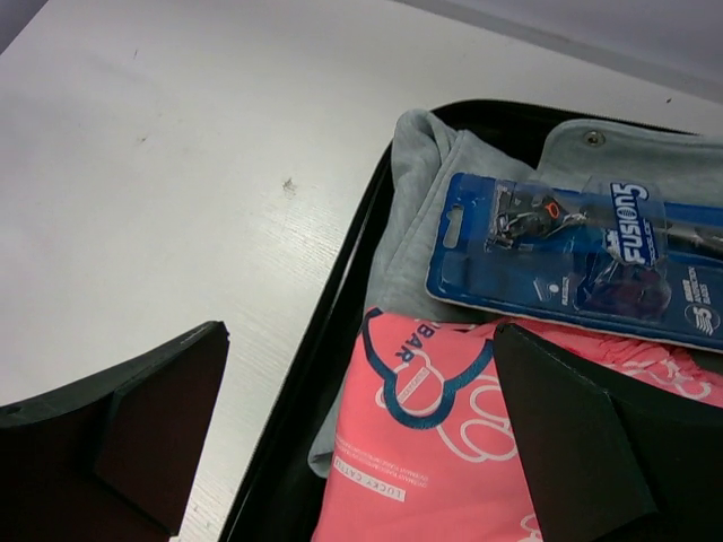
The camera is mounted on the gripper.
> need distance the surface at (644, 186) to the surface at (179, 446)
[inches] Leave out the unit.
10.1
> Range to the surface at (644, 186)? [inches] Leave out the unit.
9.5
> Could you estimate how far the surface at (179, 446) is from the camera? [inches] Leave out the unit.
4.4
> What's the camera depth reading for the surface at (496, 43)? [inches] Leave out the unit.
18.5
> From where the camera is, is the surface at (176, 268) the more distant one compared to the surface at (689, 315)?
yes
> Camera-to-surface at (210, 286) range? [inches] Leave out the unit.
17.1
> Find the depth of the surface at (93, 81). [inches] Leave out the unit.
21.8
